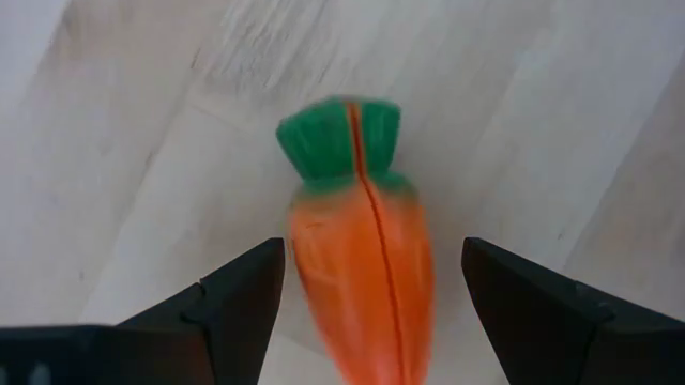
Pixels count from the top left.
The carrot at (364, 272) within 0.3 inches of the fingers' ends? no
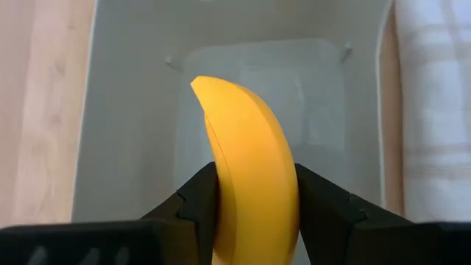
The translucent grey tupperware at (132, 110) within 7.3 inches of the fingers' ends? yes
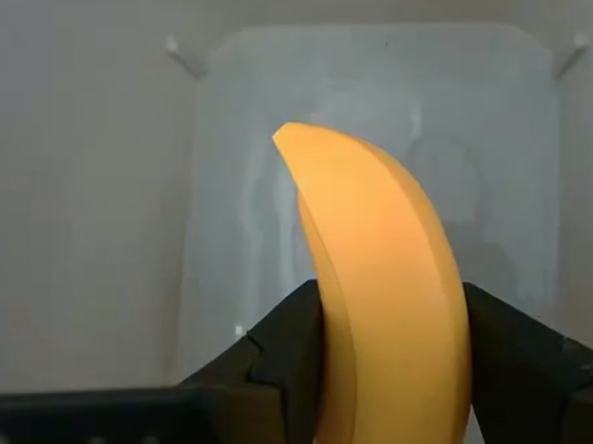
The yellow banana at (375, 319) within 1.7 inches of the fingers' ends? yes
